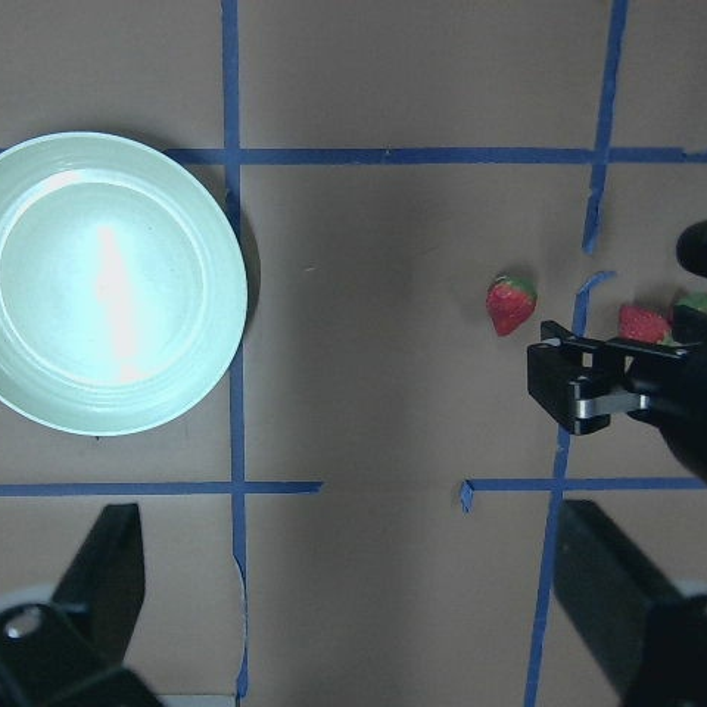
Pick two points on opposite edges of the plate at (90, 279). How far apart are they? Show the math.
Actual span ≈ 19.6 cm
Edges: (91, 133), (91, 433)
Span in pixels = 433 - 133 = 300 px
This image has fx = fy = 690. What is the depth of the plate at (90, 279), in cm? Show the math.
Depth = focal length * actual span / span in pixels = 690 * 19.6 / 300 = 45.1 cm
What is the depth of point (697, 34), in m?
0.427
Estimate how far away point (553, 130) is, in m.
0.442
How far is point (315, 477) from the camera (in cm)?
50.9
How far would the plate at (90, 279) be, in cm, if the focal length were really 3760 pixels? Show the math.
Depth = focal length * actual span / span in pixels = 3760 * 19.6 / 300 = 245.7 cm
